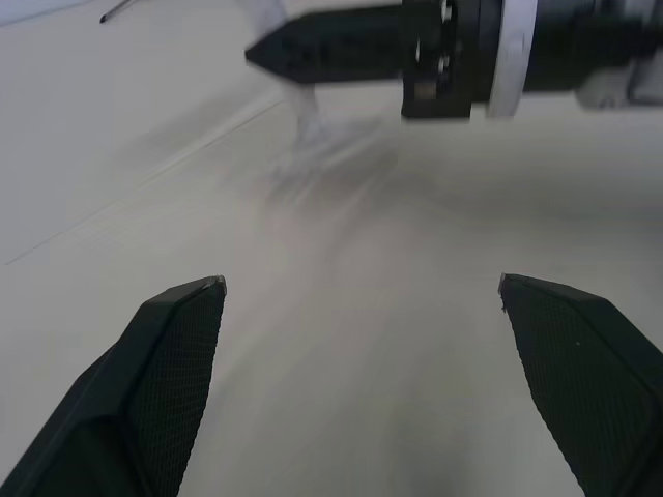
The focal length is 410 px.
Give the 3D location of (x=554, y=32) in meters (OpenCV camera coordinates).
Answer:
(0.080, -0.078, 0.144)

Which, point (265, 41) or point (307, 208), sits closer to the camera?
point (265, 41)

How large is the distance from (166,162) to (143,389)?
260 mm

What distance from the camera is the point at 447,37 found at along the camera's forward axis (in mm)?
142

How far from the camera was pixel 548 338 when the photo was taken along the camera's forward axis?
0.082m

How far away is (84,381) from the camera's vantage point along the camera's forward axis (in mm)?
62

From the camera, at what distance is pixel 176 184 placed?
271mm

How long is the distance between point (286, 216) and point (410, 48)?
0.415ft

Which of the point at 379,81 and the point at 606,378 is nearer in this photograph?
the point at 606,378

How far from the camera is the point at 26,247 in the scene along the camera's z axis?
23.6 centimetres

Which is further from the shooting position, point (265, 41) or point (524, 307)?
point (265, 41)

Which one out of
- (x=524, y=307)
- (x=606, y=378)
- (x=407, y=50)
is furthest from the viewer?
(x=407, y=50)

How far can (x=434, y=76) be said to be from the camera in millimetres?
152

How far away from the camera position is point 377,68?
0.157 meters

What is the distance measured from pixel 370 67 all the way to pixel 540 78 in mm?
66

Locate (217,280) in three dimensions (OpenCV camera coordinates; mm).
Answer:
(-28, 7, 99)

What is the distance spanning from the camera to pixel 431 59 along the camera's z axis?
14.8 cm

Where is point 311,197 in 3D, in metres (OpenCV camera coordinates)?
(-0.013, -0.033, 0.258)

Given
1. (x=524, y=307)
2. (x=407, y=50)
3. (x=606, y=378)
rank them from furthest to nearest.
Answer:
(x=407, y=50), (x=524, y=307), (x=606, y=378)

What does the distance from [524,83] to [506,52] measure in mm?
29

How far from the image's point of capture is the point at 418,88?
157 mm
